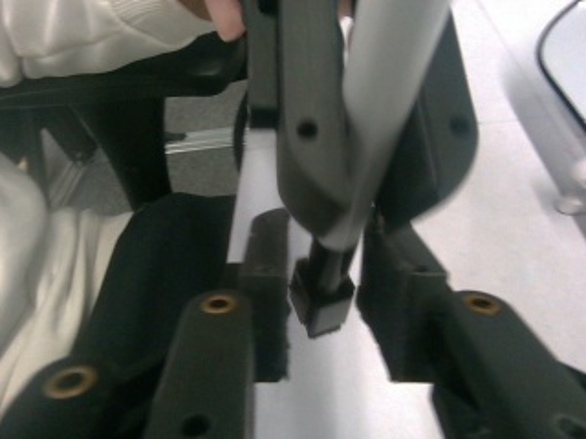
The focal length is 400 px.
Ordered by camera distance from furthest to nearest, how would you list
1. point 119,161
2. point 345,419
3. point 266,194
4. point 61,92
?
point 119,161, point 61,92, point 266,194, point 345,419

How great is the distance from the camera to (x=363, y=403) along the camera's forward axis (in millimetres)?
168

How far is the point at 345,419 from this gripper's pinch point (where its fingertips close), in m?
0.10

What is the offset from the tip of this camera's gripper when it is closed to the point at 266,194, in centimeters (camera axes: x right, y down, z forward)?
(-2.5, -2.2, 14.1)

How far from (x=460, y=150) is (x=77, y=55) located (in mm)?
349

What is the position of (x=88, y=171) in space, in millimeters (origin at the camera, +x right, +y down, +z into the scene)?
(-842, -200, 1630)

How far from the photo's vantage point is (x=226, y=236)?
1.207 ft

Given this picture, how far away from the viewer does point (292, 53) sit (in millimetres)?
89

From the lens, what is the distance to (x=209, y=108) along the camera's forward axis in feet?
5.74

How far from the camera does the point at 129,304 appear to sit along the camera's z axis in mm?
324

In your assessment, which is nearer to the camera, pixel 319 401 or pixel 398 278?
pixel 398 278

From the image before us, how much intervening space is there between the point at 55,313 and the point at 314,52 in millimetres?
306

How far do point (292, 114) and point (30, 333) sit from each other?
30.0cm

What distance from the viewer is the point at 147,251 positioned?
35.7cm

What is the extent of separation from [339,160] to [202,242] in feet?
1.00

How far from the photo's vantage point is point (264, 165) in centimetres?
27.1

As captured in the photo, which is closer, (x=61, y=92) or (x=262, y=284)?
(x=262, y=284)

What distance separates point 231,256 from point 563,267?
0.17 m

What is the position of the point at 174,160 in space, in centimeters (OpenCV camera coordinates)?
(-46.5, -23.5, 156.6)

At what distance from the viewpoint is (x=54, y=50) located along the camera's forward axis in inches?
12.54

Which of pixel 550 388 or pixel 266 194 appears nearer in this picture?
pixel 550 388

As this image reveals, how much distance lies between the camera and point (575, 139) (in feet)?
0.78

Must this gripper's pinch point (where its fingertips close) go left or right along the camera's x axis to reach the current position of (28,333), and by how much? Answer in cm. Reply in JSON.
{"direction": "left", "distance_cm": 19.8}

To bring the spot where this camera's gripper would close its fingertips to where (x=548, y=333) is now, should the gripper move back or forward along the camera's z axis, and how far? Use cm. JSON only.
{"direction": "forward", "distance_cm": 5.9}

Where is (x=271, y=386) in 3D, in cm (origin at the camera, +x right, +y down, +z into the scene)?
(-0.9, 7.6, 17.9)

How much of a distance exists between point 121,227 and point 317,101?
0.39 meters

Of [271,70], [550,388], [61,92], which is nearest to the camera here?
[550,388]
